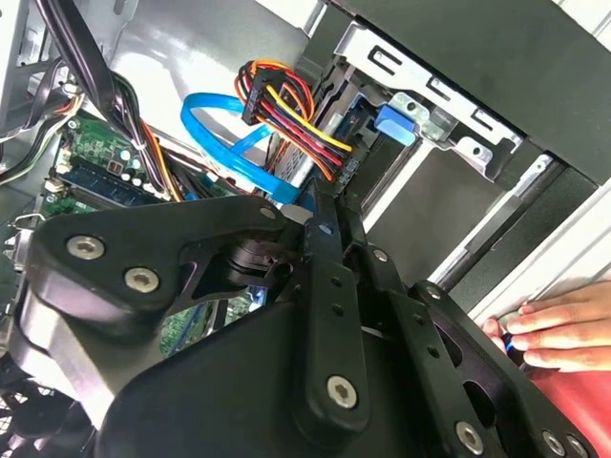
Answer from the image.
**Find the distance between the surface at [475, 350] and the camera. Report lengths in inches. A rough figure will do.**
4

**Find the distance between the surface at [520, 42] and the camera. Report lengths in inches. A rough figure will do.**
5

**Find the distance between the surface at [139, 209] and the camera. Report lengths in inches. A rough figure will do.**
3

**Find the distance between the surface at [86, 345] and the camera. Report lengths in inches. A rough figure will do.**
3

**Find the distance between the surface at [40, 214] and the camera. Report lengths in inches. A rough figure will do.**
12

